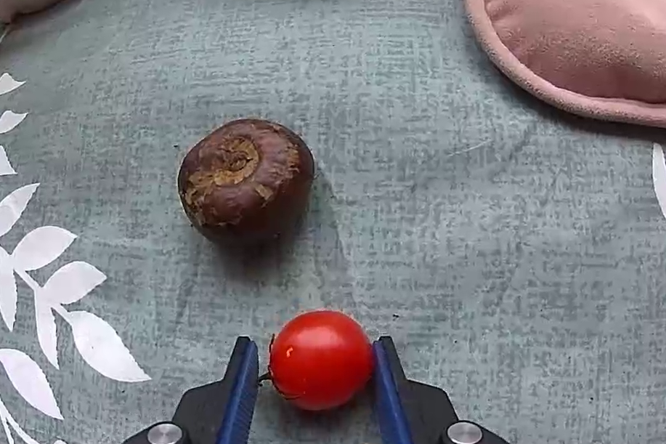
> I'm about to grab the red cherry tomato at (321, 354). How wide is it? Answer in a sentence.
To fit around the red cherry tomato at (321, 354), the fingers should spread 2.7 cm.
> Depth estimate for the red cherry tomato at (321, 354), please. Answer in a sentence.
The photo places the red cherry tomato at (321, 354) at a depth of 11.0 cm.
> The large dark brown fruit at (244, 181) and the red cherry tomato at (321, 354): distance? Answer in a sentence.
In the real scene, the large dark brown fruit at (244, 181) and the red cherry tomato at (321, 354) are separated by 5.4 cm, point to point.
